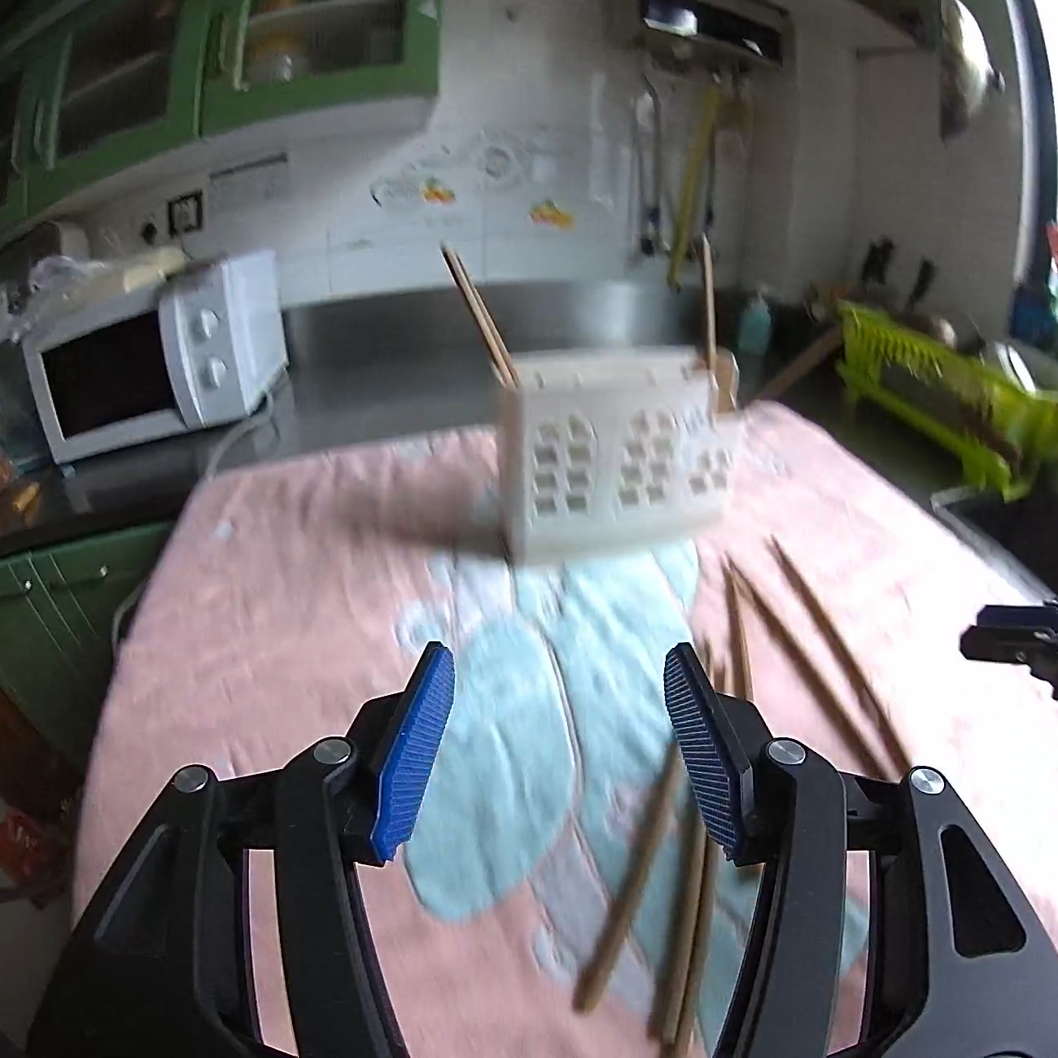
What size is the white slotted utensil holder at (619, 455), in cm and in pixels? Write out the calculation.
Real size ≈ 15.7 cm
Opposite edges: (611, 350), (624, 554)
Size in pixels = √((624 - 611)² + (554 - 350)²) = 204 px
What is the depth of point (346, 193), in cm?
77.1
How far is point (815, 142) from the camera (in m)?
0.797
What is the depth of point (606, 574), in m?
0.371
